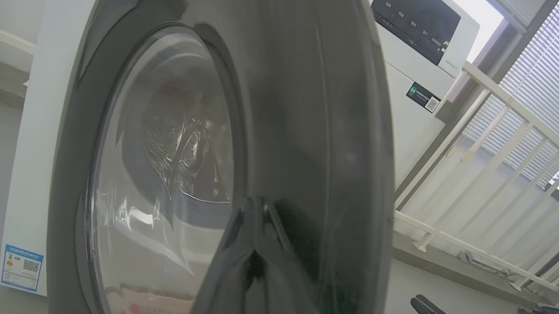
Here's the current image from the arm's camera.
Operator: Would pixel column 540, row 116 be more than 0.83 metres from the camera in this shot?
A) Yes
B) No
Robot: A
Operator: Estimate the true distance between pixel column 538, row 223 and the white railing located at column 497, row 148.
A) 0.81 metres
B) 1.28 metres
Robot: A
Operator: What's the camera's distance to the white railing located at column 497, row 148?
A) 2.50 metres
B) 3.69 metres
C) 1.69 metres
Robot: C
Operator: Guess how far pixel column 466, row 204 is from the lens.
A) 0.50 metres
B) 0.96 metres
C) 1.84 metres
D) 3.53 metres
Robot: C
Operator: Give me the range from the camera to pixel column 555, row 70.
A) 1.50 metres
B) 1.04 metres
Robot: A
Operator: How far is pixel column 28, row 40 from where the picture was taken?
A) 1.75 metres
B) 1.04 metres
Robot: B
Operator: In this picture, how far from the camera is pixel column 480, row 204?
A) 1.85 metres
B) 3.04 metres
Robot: A
